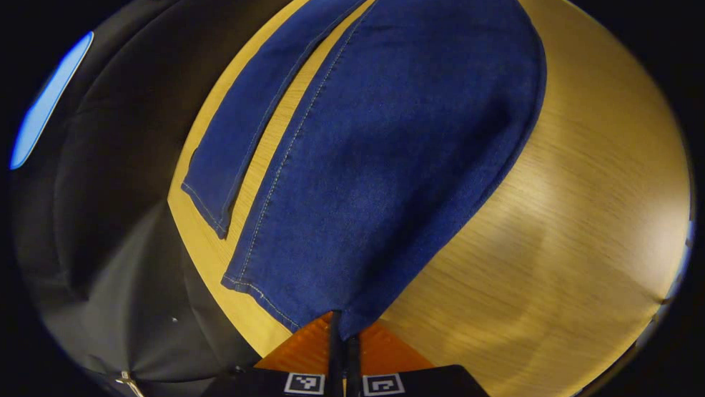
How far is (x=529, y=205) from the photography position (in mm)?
89

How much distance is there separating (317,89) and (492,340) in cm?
22.4

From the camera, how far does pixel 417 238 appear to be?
0.111m

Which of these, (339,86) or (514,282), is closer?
(514,282)

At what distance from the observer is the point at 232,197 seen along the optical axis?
8.39 inches

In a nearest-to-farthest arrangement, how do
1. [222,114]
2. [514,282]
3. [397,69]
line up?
[514,282]
[397,69]
[222,114]

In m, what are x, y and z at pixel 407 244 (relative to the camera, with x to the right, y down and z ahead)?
(0.029, 0.027, 0.113)

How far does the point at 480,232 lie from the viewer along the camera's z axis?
10.1 cm

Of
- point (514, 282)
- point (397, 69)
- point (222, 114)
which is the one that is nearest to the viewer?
point (514, 282)

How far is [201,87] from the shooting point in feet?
1.003

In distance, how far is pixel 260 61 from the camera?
22.2 cm

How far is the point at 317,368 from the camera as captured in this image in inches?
2.56

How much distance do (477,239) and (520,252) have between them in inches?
0.98

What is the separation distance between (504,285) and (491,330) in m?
0.031

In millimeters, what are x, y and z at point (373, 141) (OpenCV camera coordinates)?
(12, -38, 130)

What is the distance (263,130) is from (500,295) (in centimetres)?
23.8

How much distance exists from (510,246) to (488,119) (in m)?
0.074

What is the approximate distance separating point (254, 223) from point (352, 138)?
11.4 cm

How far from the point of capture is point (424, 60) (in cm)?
11.5

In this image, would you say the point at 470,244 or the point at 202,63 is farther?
the point at 202,63

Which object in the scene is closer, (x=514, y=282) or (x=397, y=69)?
(x=514, y=282)

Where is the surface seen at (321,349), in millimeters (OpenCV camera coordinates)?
(-14, 76, 81)

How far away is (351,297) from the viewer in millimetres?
124
